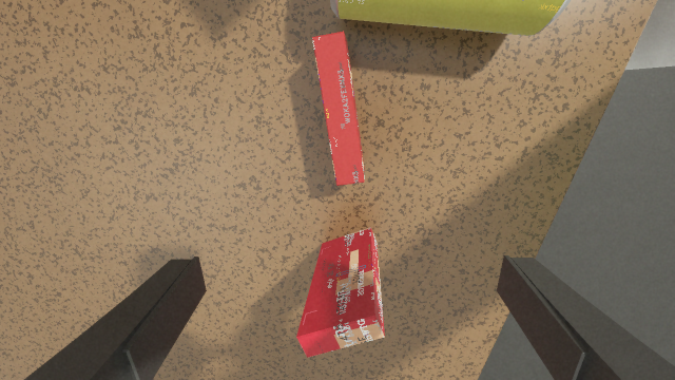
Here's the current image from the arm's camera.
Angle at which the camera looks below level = 72 deg
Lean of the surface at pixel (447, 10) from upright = 31 deg
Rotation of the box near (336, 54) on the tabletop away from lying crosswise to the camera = 81 deg
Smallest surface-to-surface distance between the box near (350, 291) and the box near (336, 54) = 5.0cm
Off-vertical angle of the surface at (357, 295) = 0 deg
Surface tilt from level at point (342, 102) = 0 deg
